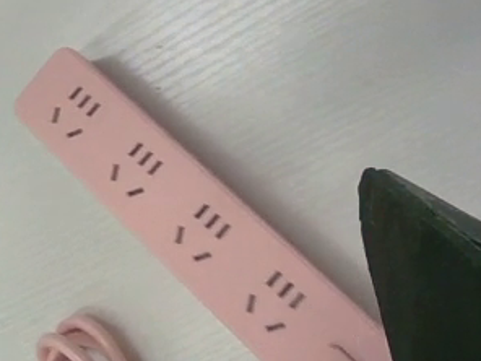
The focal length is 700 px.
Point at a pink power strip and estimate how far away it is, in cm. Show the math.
Pixel: (319, 343)
Edge pixels: (194, 292), (263, 221)
Span in pixels = √((263 − 194)² + (292 − 221)²) = 99 px
True span ≈ 4.3 cm
Depth = focal length × true span ÷ span in pixels = 700 × 4.3 ÷ 99 = 30.4 cm
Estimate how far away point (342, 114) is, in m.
0.31
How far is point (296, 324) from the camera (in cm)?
28.9
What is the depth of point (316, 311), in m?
0.29
